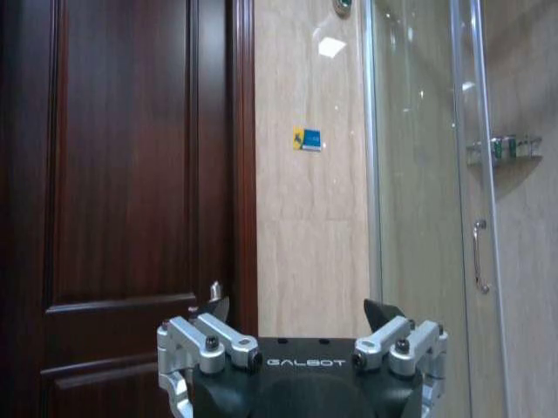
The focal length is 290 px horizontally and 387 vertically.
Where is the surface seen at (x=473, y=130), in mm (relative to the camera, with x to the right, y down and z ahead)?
(559, -175, 852)

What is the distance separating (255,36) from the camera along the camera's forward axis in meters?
1.046

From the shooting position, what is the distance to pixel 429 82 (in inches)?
39.75

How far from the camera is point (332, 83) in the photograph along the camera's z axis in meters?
1.173

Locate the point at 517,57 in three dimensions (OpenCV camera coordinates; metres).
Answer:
(1.174, -0.574, 1.460)

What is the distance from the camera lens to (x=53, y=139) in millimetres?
855

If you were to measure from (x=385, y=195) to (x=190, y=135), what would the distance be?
0.796m

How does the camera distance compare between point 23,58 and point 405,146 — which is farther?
point 405,146

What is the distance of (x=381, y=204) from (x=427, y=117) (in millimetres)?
307

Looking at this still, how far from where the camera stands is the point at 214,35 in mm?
1080

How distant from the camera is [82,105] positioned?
891mm

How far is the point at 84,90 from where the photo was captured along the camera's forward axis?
2.938ft

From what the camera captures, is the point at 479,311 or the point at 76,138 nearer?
the point at 479,311

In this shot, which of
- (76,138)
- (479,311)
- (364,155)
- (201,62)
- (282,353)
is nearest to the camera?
(282,353)

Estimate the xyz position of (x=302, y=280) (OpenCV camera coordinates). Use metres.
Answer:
(0.058, 0.201, 1.055)

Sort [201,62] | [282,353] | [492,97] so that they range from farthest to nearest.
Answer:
1. [492,97]
2. [201,62]
3. [282,353]

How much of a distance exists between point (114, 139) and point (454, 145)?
42.91 inches

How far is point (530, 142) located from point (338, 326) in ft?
3.861

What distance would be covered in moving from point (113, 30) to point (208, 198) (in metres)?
0.518

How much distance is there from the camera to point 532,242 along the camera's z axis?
4.535ft

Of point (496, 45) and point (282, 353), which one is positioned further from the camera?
point (496, 45)

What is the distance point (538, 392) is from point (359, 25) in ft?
4.935

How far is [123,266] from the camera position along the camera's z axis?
0.917 meters
